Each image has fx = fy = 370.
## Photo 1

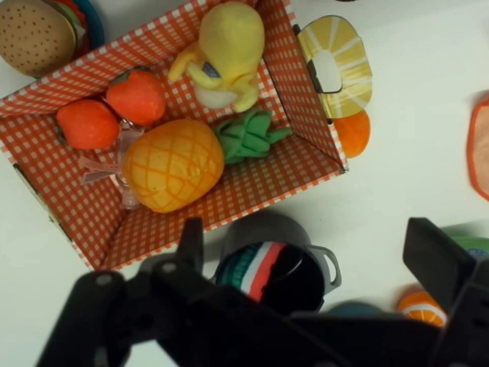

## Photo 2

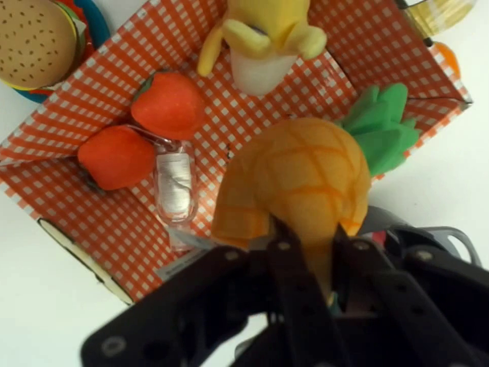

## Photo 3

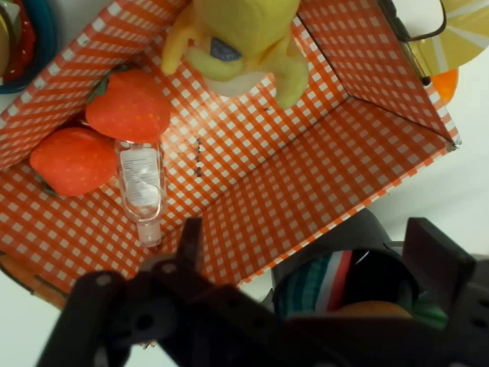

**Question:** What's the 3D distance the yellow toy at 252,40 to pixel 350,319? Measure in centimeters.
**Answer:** 12.9

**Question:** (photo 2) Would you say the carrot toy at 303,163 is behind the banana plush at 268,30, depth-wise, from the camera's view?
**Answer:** No

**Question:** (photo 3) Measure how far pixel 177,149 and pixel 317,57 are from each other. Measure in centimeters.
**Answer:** 12.9

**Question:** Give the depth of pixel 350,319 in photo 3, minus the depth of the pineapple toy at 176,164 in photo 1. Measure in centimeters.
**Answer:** -22.8

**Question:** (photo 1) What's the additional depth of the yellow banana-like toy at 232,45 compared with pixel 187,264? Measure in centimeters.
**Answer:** 15.2

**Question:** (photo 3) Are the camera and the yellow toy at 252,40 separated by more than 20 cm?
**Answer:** No

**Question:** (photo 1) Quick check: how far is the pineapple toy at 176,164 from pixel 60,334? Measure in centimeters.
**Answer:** 24.5

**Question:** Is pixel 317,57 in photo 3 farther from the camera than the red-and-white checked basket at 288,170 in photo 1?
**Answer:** No

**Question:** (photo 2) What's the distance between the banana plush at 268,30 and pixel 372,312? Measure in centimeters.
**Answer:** 19.1

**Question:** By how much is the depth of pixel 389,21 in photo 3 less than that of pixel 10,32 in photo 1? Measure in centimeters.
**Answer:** 11.5

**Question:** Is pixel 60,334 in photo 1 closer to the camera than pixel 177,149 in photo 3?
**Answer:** Yes

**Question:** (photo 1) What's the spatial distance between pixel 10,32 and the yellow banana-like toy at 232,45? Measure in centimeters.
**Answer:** 18.7

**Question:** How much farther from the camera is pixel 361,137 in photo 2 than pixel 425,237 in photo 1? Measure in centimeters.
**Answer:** 6.6

